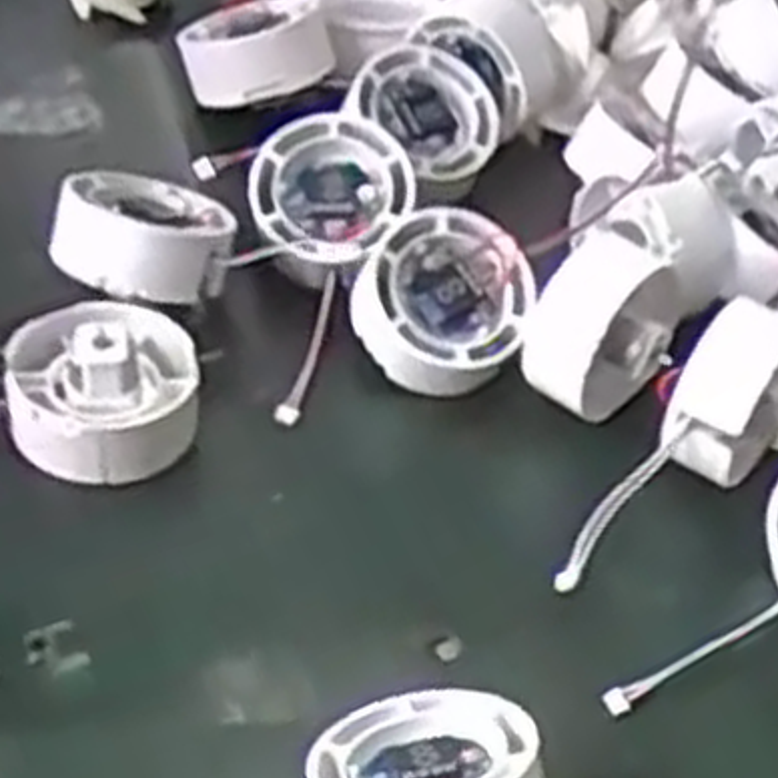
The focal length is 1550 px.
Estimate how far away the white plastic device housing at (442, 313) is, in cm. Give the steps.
Endpoints: (442, 206), (442, 398)
Real size: about 6.1 cm
Size in the image = 398 - 206 = 192 px
Depth = focal length * real size / size in the image = 1550 * 6.1 / 192 = 49.2 cm
